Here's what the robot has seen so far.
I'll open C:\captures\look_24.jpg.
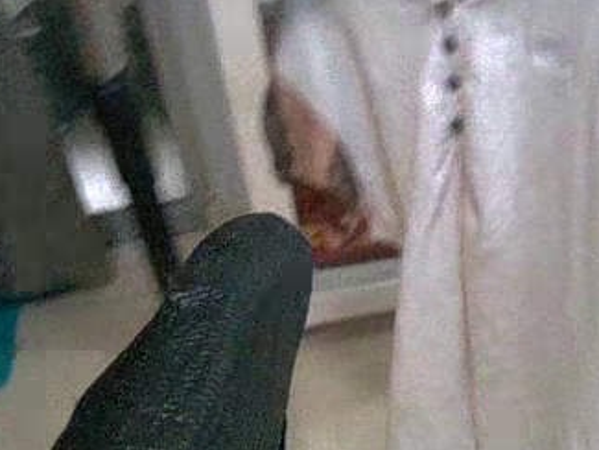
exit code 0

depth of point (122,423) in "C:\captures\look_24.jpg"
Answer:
0.065 m.
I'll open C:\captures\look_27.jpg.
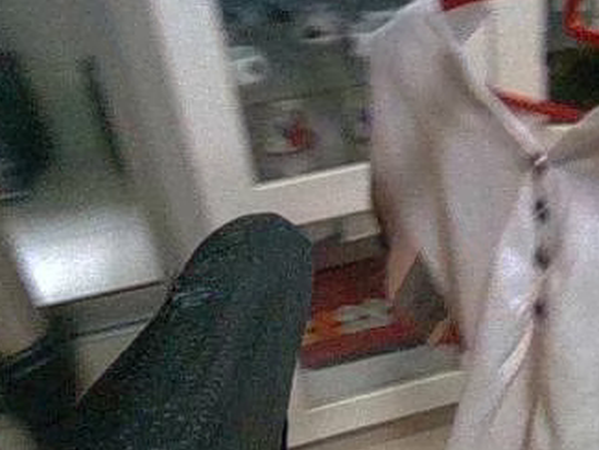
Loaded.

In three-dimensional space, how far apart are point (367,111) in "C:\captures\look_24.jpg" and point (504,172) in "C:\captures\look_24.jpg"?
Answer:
I get 0.125 m.
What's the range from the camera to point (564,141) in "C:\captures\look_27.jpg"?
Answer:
0.282 m.
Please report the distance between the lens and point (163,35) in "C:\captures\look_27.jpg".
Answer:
Estimated at 0.785 m.
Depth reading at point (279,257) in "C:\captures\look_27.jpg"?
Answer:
About 0.091 m from the camera.
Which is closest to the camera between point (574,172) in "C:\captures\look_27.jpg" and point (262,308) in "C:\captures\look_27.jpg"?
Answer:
It looks like point (262,308) in "C:\captures\look_27.jpg" is nearer.
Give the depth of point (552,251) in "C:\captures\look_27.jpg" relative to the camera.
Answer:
The depth is 0.300 m.
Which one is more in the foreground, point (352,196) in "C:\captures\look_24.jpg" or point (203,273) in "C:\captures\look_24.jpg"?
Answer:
It looks like point (203,273) in "C:\captures\look_24.jpg" is nearer.
